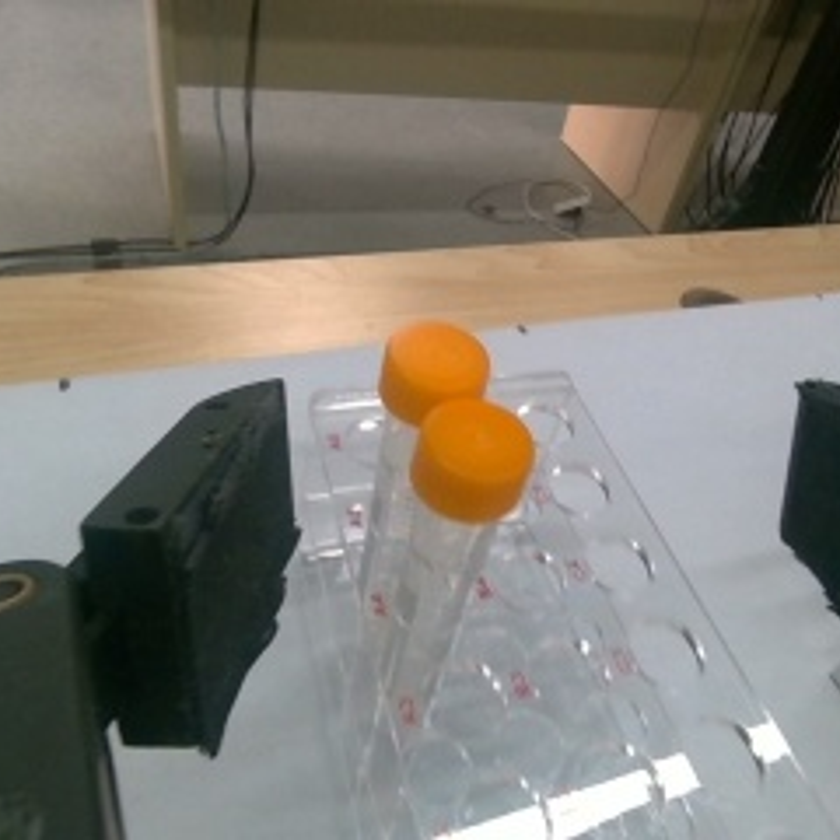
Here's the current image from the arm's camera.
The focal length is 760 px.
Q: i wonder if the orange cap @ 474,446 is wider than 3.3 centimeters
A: No
